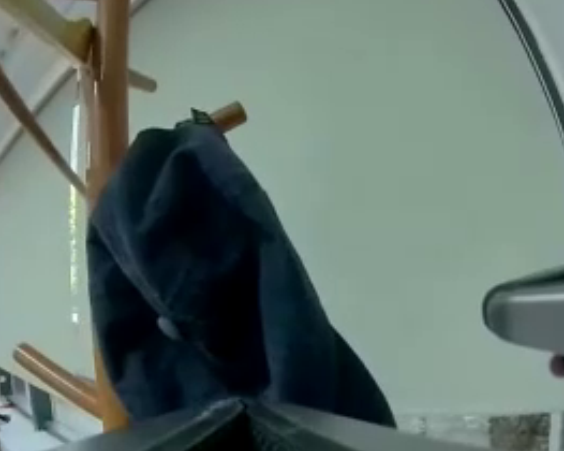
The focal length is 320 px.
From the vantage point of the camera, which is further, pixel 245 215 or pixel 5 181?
pixel 5 181

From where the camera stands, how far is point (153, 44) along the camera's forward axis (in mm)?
1219

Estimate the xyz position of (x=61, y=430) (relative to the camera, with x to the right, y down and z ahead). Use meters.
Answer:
(-1.375, 1.319, 1.544)

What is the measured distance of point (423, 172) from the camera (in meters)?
0.68

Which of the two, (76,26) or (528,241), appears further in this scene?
(528,241)

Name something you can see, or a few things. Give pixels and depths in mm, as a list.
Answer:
- garment (196, 275): 144 mm

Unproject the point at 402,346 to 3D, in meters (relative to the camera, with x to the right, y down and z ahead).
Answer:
(0.259, 0.253, 0.655)

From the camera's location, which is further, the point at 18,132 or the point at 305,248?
the point at 18,132

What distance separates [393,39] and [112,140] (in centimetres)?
76.0

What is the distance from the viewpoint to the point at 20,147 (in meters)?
1.95

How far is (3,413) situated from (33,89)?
8.016ft

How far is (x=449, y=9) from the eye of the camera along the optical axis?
0.67m

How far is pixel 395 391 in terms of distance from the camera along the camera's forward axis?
0.65m

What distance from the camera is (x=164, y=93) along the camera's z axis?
113.7 cm

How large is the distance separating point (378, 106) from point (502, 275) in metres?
0.45

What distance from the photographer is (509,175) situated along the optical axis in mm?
595

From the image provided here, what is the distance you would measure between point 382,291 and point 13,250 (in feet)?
7.78

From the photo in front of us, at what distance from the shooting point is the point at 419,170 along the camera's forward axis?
0.68m
